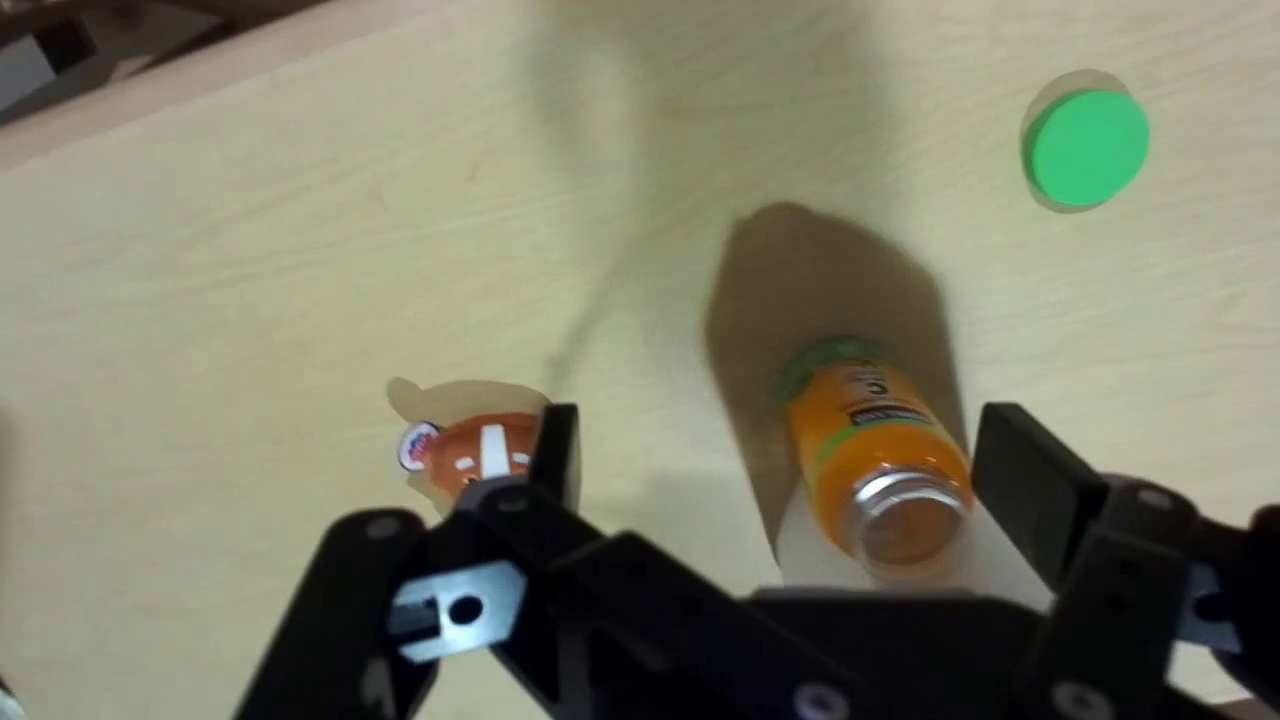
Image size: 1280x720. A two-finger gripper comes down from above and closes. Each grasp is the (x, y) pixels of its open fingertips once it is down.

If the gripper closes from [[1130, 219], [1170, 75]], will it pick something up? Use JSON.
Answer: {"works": false, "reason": "slips"}

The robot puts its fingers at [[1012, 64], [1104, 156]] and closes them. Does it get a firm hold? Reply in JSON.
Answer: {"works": false, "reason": "finger_hits_object"}

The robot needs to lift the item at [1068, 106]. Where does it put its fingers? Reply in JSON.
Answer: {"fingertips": [[1049, 216], [1111, 73]]}

